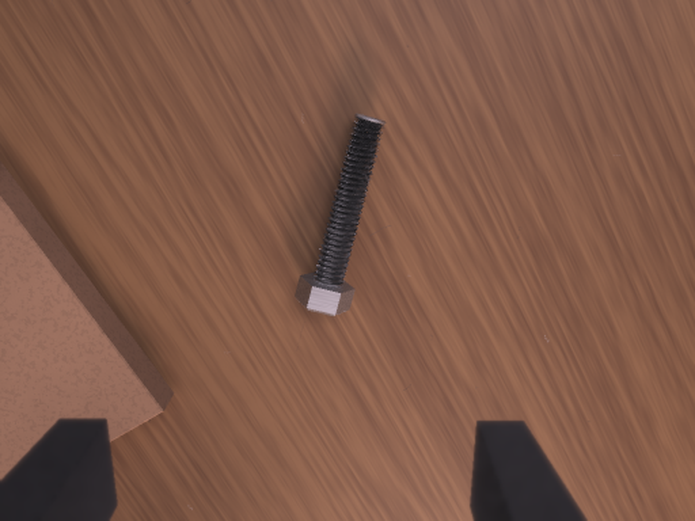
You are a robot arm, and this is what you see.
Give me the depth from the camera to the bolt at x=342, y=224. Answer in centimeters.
approximately 30.2 cm
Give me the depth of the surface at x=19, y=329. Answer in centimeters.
approximately 31.5 cm
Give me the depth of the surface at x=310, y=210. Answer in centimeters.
approximately 32.0 cm
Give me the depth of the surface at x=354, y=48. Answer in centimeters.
approximately 29.9 cm
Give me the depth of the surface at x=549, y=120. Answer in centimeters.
approximately 30.8 cm
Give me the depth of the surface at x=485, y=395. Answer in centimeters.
approximately 34.7 cm
